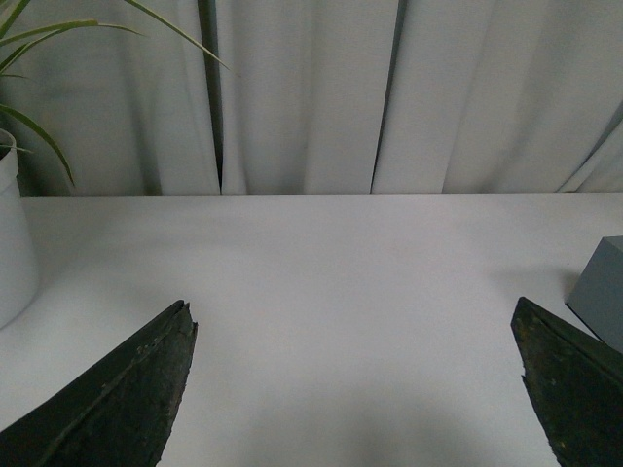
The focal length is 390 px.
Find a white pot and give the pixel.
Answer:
(12, 243)

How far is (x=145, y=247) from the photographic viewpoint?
0.43 metres

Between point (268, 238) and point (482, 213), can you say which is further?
point (482, 213)

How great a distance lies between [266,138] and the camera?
496mm

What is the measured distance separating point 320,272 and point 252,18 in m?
0.28

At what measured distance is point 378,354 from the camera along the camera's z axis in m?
0.32

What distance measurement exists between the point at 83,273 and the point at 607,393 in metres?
0.42

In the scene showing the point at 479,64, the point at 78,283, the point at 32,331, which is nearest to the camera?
the point at 32,331

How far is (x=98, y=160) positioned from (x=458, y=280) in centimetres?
45.4

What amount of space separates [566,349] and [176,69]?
448 mm

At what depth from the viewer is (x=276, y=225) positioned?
480 mm

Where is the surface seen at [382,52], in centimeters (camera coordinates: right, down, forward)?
(7.8, -20.6, 42.5)

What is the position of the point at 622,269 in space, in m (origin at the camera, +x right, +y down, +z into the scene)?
(0.266, 0.026, 0.328)

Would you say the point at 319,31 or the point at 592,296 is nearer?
the point at 592,296

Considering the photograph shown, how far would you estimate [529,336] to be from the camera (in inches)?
3.53

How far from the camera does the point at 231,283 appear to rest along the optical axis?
387 mm

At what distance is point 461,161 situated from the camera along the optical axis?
0.54 metres

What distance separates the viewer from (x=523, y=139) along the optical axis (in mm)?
522
